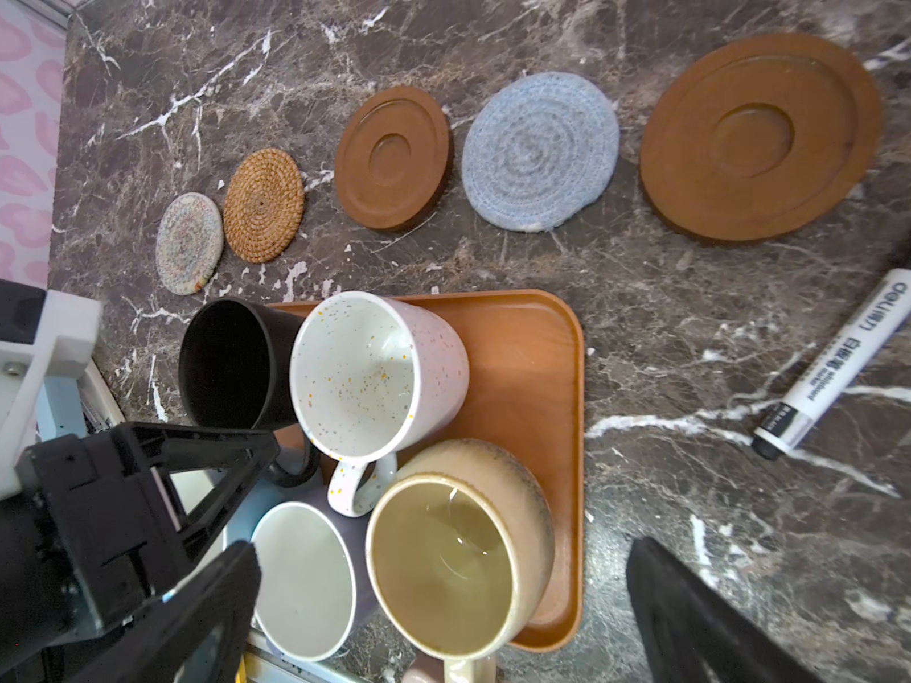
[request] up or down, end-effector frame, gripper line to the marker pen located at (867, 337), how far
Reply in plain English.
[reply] Just 0.5 cm up.
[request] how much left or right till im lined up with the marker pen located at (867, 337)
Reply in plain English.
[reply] For the marker pen located at (867, 337): 21.1 cm right.
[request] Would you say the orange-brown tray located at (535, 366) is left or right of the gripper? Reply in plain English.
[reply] From what I can see, right.
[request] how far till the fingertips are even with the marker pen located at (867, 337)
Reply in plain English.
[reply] Still 11.0 cm.
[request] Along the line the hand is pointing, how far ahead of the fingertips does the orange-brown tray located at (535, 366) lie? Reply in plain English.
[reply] Close to 16.9 cm.
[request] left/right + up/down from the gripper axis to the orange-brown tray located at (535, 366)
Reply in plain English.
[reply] The alignment correction needed for the orange-brown tray located at (535, 366) in the gripper frame is 6.5 cm right and 4.4 cm down.
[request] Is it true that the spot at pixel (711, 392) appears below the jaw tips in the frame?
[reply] No.
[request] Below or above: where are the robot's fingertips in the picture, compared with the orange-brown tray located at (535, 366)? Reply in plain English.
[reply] The robot's fingertips appear below the orange-brown tray located at (535, 366) in the picture.
